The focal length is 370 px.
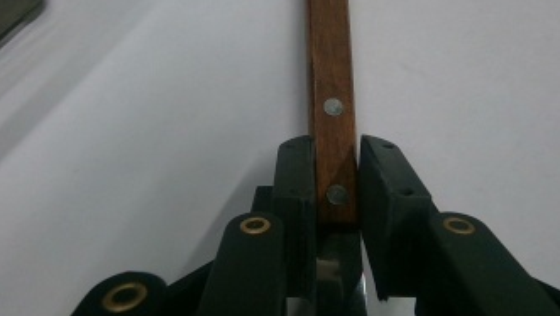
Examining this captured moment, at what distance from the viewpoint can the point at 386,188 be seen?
71mm

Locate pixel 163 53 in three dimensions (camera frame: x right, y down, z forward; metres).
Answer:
(-0.042, -0.038, 0.133)

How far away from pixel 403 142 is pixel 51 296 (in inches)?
4.45

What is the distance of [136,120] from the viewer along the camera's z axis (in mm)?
123

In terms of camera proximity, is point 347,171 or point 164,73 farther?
point 164,73

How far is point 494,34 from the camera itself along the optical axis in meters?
0.137

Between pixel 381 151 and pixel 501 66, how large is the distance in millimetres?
82

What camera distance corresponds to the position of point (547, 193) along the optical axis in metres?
0.115

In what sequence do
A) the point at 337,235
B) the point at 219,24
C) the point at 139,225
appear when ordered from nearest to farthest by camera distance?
the point at 337,235 → the point at 139,225 → the point at 219,24

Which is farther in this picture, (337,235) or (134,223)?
(134,223)

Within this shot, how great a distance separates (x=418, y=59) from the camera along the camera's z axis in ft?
0.434

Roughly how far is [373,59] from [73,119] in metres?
0.105

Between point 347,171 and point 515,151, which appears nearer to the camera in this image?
point 347,171

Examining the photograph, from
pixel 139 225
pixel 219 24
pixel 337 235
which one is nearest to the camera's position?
pixel 337 235

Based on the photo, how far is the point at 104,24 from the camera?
137 mm

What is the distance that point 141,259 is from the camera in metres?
0.108

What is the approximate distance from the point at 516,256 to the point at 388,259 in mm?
63

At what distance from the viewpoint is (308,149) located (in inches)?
3.52

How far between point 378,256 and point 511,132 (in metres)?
0.082

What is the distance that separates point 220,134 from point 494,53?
0.107 m

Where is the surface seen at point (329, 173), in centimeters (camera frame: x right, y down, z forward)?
(1.2, 0.4, 8.9)

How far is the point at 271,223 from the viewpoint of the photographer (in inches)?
2.65

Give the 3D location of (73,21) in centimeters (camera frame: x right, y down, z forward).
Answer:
(-7.6, -5.1, 13.8)
